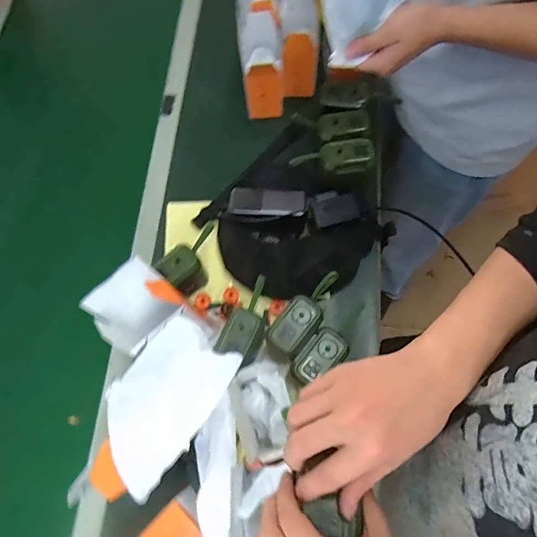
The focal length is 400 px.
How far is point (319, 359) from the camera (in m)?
0.55
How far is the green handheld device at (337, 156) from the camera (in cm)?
66.6
